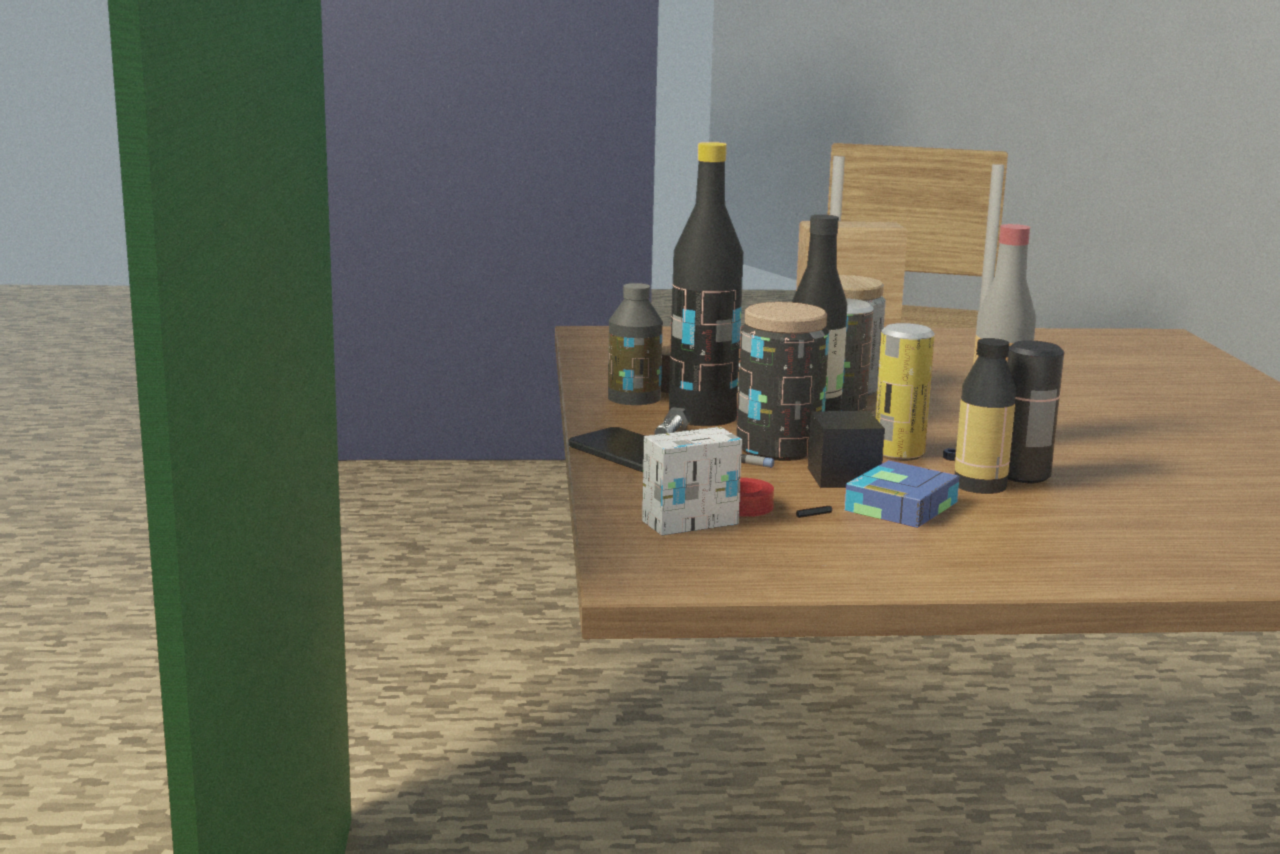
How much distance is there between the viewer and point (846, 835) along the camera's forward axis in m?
2.294

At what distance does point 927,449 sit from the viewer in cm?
159.1

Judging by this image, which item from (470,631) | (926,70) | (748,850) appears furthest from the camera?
(926,70)

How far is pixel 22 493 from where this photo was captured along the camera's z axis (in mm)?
3659

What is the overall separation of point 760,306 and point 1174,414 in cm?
53.7

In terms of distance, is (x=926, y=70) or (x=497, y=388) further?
(x=926, y=70)

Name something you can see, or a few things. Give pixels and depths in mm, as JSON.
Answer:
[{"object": "block", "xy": [843, 446], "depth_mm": 1454}, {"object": "bolt", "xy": [674, 422], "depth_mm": 1604}]

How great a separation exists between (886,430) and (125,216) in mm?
796

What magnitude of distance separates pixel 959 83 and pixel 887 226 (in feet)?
8.709

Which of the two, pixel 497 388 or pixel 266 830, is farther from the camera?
pixel 497 388

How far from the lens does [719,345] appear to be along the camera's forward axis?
5.342 ft

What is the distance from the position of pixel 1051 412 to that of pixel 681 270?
41.4cm

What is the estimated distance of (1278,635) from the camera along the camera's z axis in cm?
303.0

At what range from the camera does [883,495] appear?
137.7 cm

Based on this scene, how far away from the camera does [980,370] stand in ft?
4.714

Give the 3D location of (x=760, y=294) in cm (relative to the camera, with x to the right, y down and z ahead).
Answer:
(48.5, -53.3, 608.7)

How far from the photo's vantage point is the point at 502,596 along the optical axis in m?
3.129

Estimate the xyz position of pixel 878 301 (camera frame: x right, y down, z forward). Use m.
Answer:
(0.276, -0.145, 1.750)
